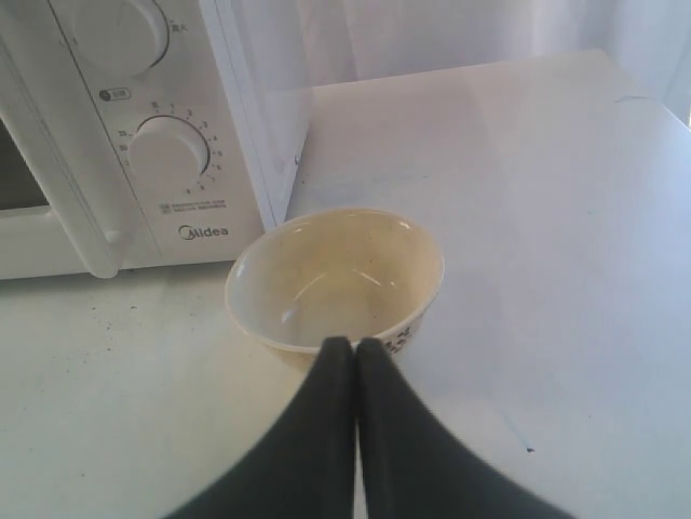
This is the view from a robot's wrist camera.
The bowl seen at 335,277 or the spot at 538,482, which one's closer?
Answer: spot at 538,482
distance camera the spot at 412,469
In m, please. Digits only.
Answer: 0.068
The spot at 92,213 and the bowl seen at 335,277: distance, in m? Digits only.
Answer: 0.173
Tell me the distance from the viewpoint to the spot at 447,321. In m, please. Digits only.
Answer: 0.357
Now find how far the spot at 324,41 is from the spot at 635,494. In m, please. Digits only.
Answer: 0.648
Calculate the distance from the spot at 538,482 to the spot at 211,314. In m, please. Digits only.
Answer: 0.243
